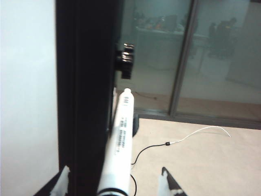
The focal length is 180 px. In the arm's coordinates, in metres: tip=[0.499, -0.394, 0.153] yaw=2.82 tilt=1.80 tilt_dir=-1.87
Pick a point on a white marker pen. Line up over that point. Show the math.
White marker pen: pixel (118, 140)
Where the gripper would land: (115, 169)
Offset right in the picture ≈ -0.001 m
Offset up in the picture ≈ 0.018 m
Picture right, in the arm's axes = (cos(yaw), sin(yaw)) = (cos(2.82), sin(2.82)) = (-0.949, 0.316)
Picture up, in the arm's axes = (-sin(yaw), cos(yaw)) = (-0.316, -0.949)
Move = offset right · picture right + offset up · picture up = -0.001 · (-0.949, 0.316) + 0.018 · (-0.316, -0.949) = (-0.005, -0.017) m
New position = tip + move = (0.499, -0.394) + (-0.005, -0.017) = (0.494, -0.411) m
Length of the move = √((-0.005)² + (-0.017)²) = 0.018 m
Already lined up (within 0.02 m)? 0.018 < 0.02, so yes
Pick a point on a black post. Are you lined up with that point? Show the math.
Black post: pixel (86, 94)
Where the gripper would land: (115, 169)
Offset right in the picture ≈ -0.023 m
Offset up in the picture ≈ 0.025 m
Picture right, in the arm's axes = (cos(yaw), sin(yaw)) = (cos(2.82), sin(2.82)) = (-0.949, 0.316)
Picture up, in the arm's axes = (-sin(yaw), cos(yaw)) = (-0.316, -0.949)
Move = offset right · picture right + offset up · picture up = -0.023 · (-0.949, 0.316) + 0.025 · (-0.316, -0.949) = (0.014, -0.031) m
New position = tip + move = (0.499, -0.394) + (0.014, -0.031) = (0.513, -0.425) m
Length of the move = √(0.014² + (-0.031)²) = 0.034 m
Lined up (within 0.02 m)? 0.034 ≥ 0.02, so no
